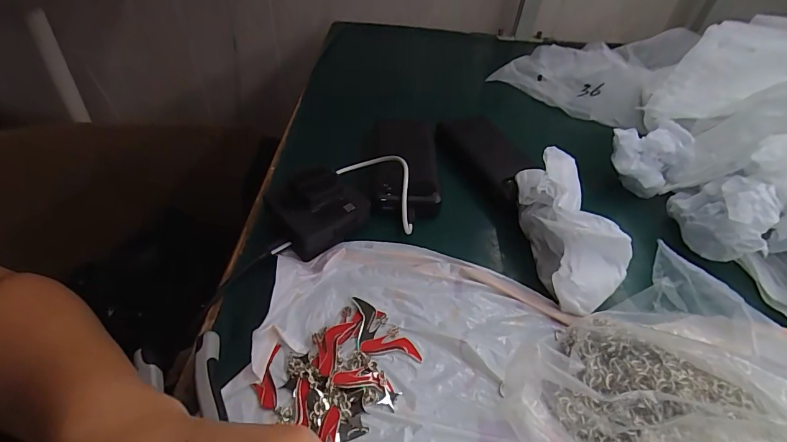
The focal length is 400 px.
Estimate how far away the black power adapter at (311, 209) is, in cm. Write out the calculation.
Opposite edges: (291, 247), (368, 199)
Real span ≈ 8.5 cm
Span in the image = √((368 − 291)² + (247 − 199)²) = 91 px
Depth = focal length × real span / span in the image = 400 × 8.5 / 91 = 37.4 cm
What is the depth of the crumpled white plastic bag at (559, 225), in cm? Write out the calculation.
Opposite edges: (521, 171), (610, 296)
Real span ≈ 13.7 cm
Span in the image = √((610 − 521)² + (296 − 171)²) = 153 px
Depth = focal length × real span / span in the image = 400 × 13.7 / 153 = 35.8 cm
